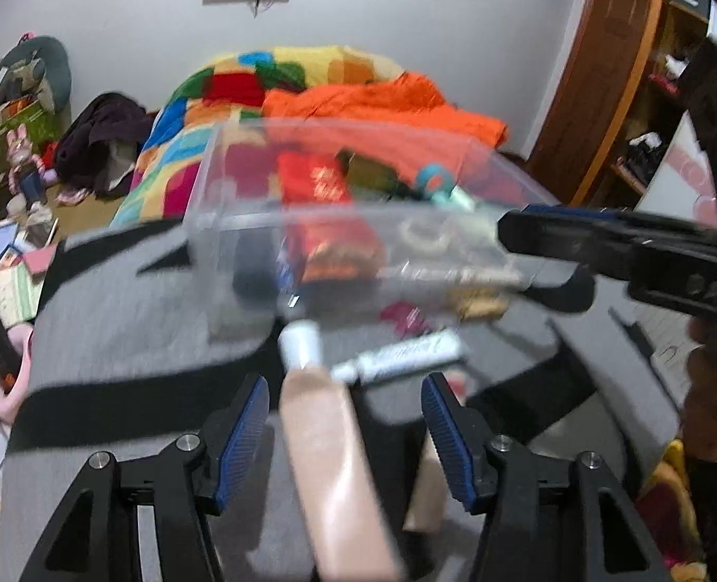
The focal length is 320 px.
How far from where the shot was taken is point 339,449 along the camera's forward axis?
12.5 cm

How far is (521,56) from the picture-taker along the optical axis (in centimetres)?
151.1

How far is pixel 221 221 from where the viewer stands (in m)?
0.13

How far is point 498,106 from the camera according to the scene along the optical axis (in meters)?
1.82

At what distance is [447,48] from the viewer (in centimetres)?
143.1

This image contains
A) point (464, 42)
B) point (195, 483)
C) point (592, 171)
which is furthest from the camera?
point (464, 42)

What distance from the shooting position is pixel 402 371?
6.55 inches

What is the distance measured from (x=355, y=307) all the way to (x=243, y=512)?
5.33 inches

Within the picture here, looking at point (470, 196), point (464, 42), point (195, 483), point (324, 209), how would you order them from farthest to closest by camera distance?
point (464, 42) > point (470, 196) > point (324, 209) > point (195, 483)

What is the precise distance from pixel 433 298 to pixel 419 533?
0.492 ft

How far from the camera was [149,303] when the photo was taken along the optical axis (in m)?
0.17

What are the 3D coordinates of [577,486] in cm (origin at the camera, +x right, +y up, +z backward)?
(5.3, -4.6, -5.3)

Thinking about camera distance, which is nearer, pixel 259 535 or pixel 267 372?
pixel 259 535

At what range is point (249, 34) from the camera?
113.1 cm

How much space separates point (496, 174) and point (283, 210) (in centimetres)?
23.1

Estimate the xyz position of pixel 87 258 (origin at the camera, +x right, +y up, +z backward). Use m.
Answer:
(-0.214, 0.028, -0.187)

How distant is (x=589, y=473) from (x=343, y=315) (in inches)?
6.34

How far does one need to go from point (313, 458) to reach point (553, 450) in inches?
5.38

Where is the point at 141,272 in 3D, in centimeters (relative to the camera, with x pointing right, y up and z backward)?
(-14.7, 1.3, -18.3)

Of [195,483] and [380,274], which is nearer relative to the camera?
[195,483]

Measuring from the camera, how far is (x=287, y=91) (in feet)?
2.26

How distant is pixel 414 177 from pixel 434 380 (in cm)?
26.3

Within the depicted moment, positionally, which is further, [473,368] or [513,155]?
[513,155]
